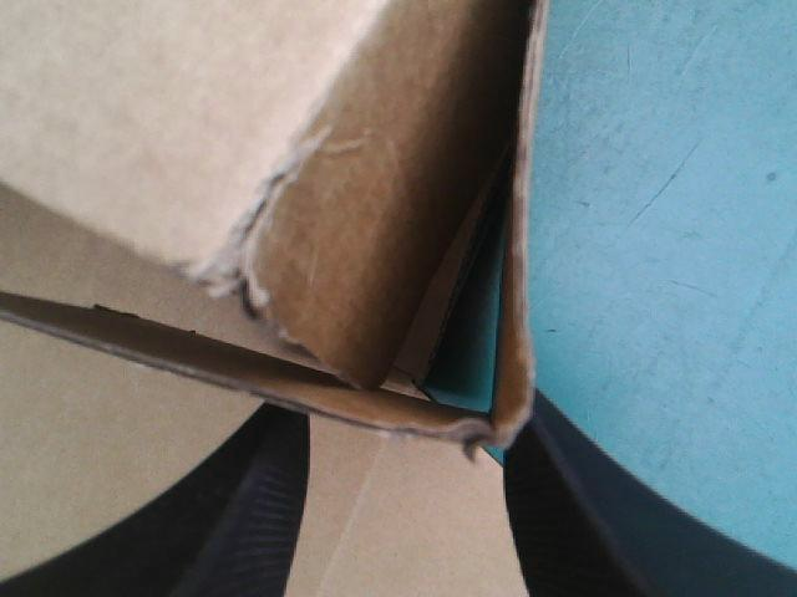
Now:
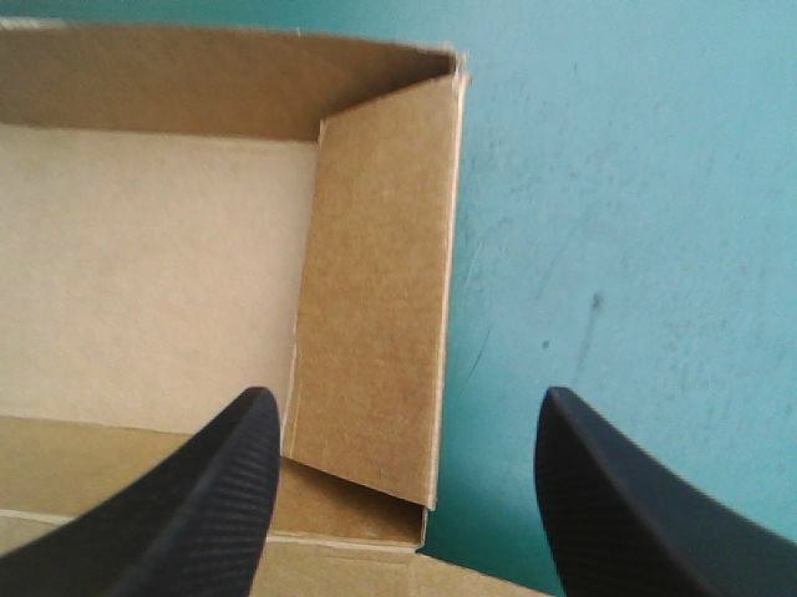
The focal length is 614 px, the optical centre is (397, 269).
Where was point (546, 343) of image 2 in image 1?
[771, 175]
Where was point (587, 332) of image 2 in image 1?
out of view
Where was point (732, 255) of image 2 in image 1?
out of view
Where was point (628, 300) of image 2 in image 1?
out of view
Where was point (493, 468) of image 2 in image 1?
[659, 315]
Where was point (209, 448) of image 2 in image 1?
on the gripper
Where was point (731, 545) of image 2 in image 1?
on the gripper
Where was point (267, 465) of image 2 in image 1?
on the gripper
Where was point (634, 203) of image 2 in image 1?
out of view
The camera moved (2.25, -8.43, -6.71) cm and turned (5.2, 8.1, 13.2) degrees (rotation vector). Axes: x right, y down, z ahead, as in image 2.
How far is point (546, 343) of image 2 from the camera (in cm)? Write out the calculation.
Same point in image 1: (771, 175)
Lens distortion: small
Corrected for the turn = (771, 175) rotated by (-5.2, -8.1, -13.2) degrees = (635, 169)
Disparity in y = 169 - 343 = -174 px
Pixels from centre = 169 - 269 = -100 px
Depth = (focal length * move down - pixels from centre * move ahead) / disparity = (614 * (-8.43) - (-100) * (-6.71)) / (-174) = (-5176.02 - 671) / (-174) = -5847.02 / (-174) = 33.6 cm
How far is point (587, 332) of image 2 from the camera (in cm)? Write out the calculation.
Same point in image 1: out of view, so can't triangulate
Depth by eye ≈ 33.8 cm
